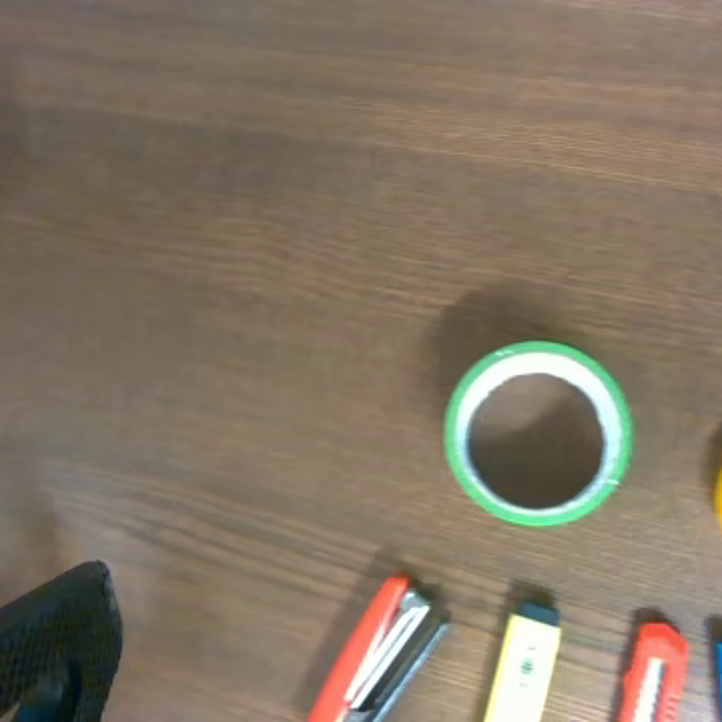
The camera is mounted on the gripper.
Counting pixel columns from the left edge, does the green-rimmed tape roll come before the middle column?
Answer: no
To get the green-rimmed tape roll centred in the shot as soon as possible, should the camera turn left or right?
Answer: right
